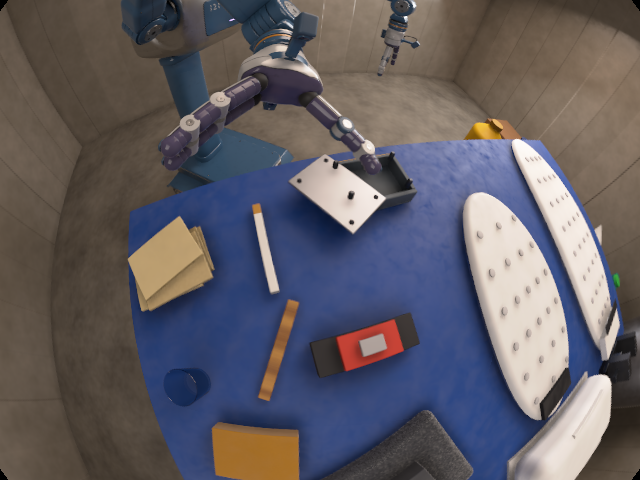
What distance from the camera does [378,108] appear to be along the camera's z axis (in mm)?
1886

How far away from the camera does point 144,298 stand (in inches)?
13.43

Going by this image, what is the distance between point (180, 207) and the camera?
458mm

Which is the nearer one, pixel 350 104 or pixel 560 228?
pixel 560 228

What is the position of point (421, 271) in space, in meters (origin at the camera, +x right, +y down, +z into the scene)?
(0.206, 0.064, 0.449)

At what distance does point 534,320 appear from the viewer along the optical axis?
1.256 feet

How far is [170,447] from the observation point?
255 millimetres

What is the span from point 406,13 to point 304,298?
31.27 inches

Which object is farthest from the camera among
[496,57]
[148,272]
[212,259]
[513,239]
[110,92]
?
[496,57]

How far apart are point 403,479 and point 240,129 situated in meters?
2.003

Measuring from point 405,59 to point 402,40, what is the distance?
2.320 metres

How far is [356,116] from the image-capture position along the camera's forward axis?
179.1 centimetres

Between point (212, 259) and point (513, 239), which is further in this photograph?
point (513, 239)

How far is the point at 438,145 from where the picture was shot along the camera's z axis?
0.623 meters

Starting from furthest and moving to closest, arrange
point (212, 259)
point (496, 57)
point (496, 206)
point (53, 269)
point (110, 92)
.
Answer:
point (496, 57) > point (110, 92) > point (53, 269) > point (496, 206) > point (212, 259)

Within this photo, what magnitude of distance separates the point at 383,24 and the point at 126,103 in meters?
2.645

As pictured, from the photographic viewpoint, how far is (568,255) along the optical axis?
47.9 cm

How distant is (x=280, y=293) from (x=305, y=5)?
2.300 metres

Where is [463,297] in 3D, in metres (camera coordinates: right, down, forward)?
(0.306, 0.123, 0.432)

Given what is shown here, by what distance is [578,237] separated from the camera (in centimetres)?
52.4

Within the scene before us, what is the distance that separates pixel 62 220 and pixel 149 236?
1963 mm

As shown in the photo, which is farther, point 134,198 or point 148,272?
point 134,198

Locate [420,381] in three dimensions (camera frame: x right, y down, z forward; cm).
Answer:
(18.6, 26.2, 35.8)
